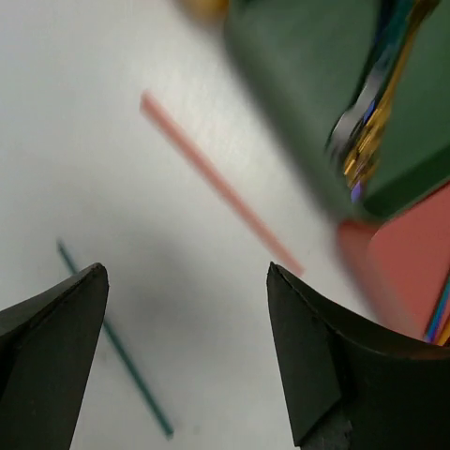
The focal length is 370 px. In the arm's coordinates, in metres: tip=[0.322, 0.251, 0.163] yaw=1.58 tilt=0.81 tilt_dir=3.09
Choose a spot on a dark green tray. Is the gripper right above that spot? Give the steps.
Dark green tray: pixel (301, 51)
Going straight down, the gripper lands at: (183, 234)
Error right in the image ≈ 0.093 m
Error up in the image ≈ 0.150 m
Image right, in the arm's axes = (cos(yaw), sin(yaw)) = (cos(1.58), sin(1.58)) = (-0.009, 1.000)
Image up, in the arm's axes = (-sin(yaw), cos(yaw)) = (-1.000, -0.009)
Move = error right × image right + error up × image up = 0.093 × (-0.009, 1.000) + 0.150 × (-1.000, -0.009) = (-0.151, 0.092) m
Target = tip + move = (0.322, 0.251) + (-0.151, 0.092) = (0.171, 0.343) m
Distance to move = √((-0.151)² + 0.092²) = 0.177 m
Lined up (within 0.02 m)? 0.177 ≥ 0.02, so no
